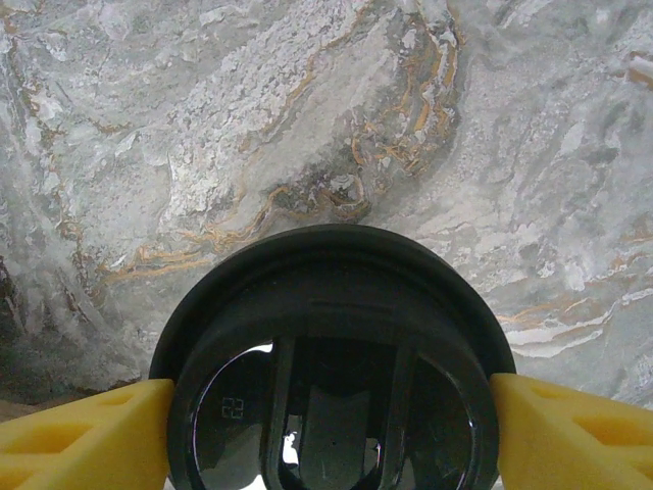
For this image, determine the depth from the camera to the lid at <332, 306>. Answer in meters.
0.075
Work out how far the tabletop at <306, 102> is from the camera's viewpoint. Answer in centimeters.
18.7
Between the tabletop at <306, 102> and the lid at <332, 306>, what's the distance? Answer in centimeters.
13.7
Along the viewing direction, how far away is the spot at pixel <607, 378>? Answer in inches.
8.3
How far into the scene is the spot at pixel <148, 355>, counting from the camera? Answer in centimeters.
21.0
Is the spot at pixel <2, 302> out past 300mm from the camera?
Nope
